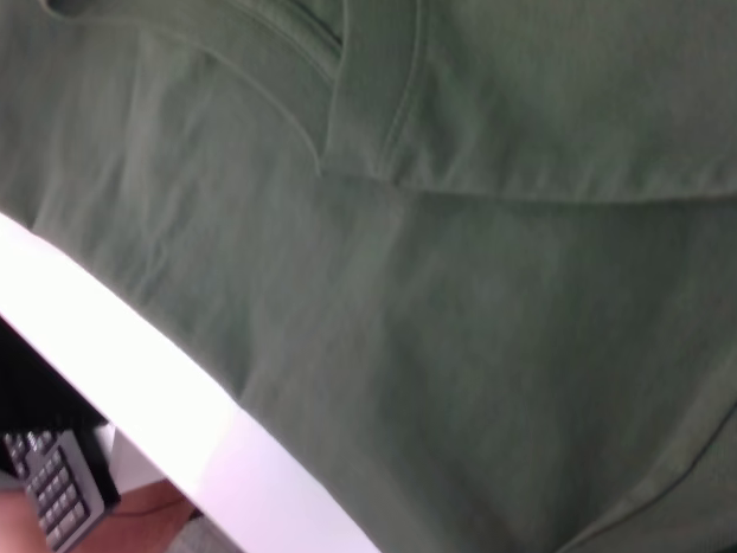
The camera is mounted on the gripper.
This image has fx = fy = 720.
point (516, 107) range from camera - 8.1 in
point (569, 116) or point (273, 17) in front - point (569, 116)
point (55, 297) range from camera - 13.6 in
